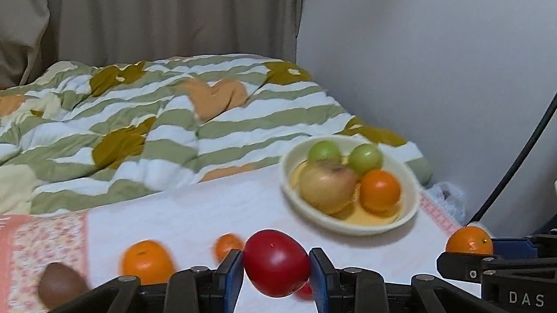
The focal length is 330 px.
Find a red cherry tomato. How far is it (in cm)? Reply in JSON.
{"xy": [277, 264], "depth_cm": 13.7}
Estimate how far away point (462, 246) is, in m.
0.189
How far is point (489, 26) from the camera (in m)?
0.640
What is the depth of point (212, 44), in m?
1.433
